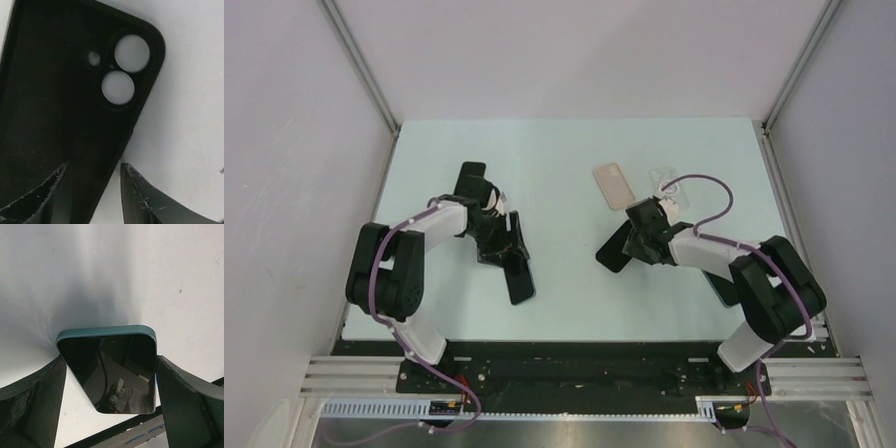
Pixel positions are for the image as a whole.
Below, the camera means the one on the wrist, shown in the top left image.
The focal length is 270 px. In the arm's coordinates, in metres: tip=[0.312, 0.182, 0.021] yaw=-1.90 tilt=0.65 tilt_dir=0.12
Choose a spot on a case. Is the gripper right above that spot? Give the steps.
Case: at (60, 102)
Spot straight below the gripper: (98, 167)
Error right in the picture ≈ -0.021 m
Error up in the picture ≈ 0.035 m
Picture right, in the arm's axes = (cos(yaw), sin(yaw)) = (cos(-1.90), sin(-1.90)) = (-0.323, -0.946)
Picture up, in the arm's axes = (-sin(yaw), cos(yaw)) = (0.946, -0.323)
Move = error right * picture right + error up * picture up = -0.021 * (-0.323, -0.946) + 0.035 * (0.946, -0.323) = (0.040, 0.009) m
Target = tip + move = (0.312, 0.182) + (0.040, 0.009) = (0.352, 0.191) m
Length of the move = sqrt(0.040^2 + 0.009^2) = 0.041 m
Lined up (within 0.02 m)? 0.041 >= 0.02, so no
